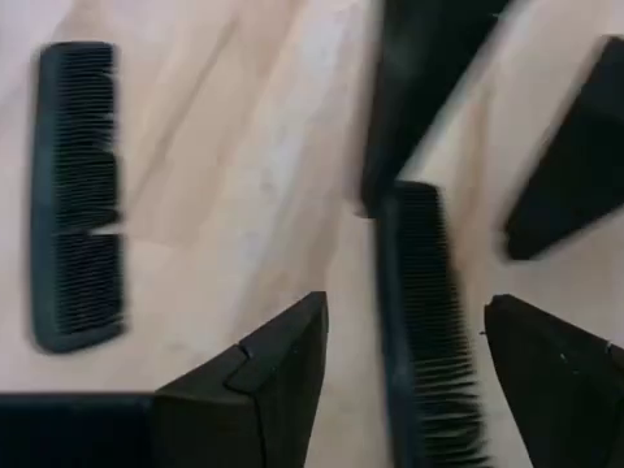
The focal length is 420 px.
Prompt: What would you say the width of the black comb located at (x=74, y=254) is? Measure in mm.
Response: Just about 30 mm.

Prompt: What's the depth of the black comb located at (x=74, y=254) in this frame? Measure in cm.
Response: Approximately 14.1 cm.

